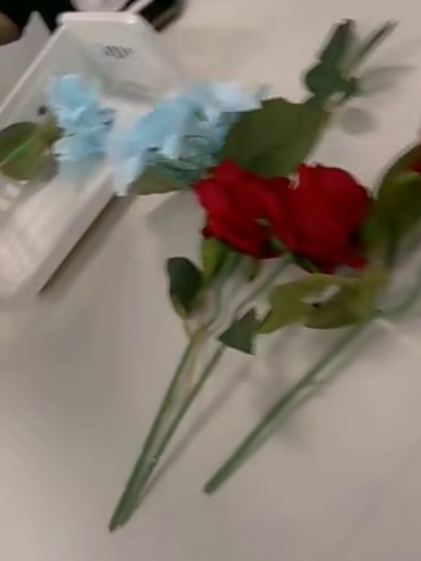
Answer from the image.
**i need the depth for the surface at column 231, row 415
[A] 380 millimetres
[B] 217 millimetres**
[A]

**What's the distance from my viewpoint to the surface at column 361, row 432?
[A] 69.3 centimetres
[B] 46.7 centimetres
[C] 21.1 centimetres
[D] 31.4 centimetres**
[D]

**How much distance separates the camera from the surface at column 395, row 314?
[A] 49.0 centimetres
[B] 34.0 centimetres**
[B]

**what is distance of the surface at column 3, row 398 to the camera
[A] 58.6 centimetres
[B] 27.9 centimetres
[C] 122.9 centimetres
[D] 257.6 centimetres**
[A]

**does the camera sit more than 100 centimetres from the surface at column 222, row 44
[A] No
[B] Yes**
[A]

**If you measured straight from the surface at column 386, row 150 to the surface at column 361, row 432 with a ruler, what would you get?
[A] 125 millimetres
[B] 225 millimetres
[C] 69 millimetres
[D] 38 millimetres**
[B]

